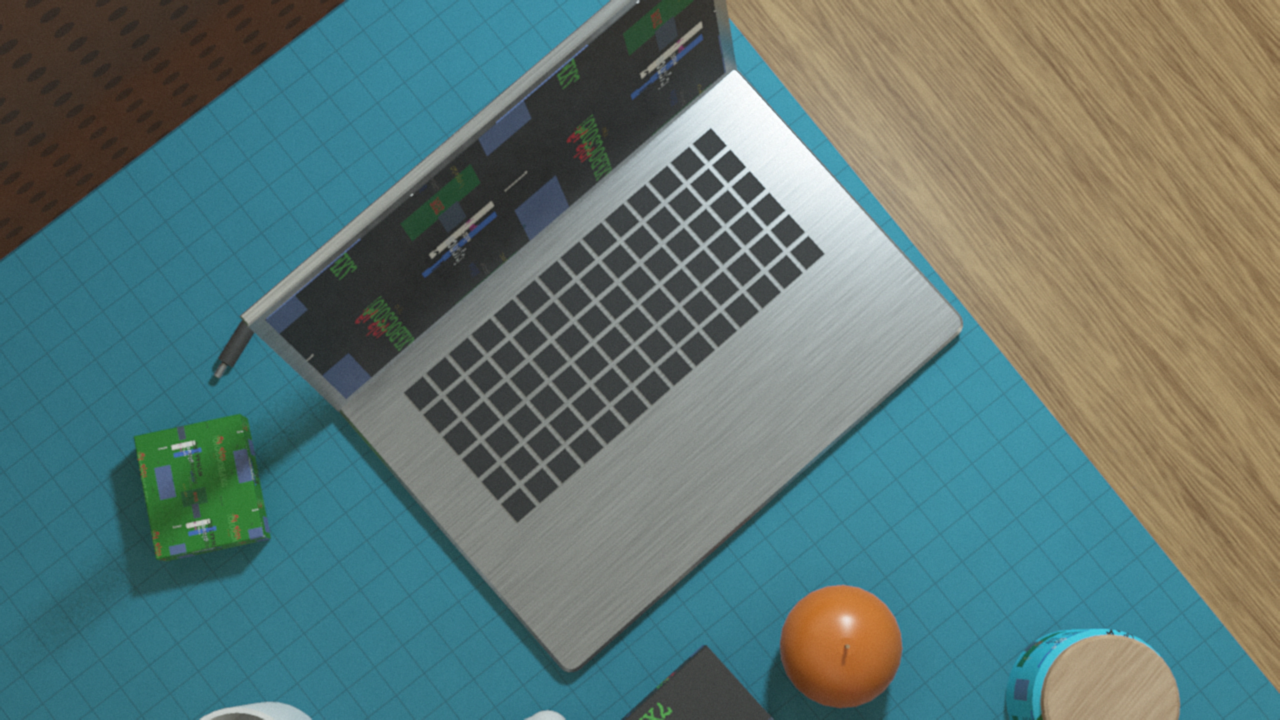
camera to the surface at (x=184, y=297) distance pls
Answer in m. Round it.
1.4
camera to the laptop seen at (x=607, y=320) distance pls
Answer in m. Round it.
1.4
camera to the surface at (x=763, y=35) distance pls
Answer in m. Round it.
2.2
camera to the plug seen at (x=234, y=348) distance pls
Answer in m. Round it.
1.4
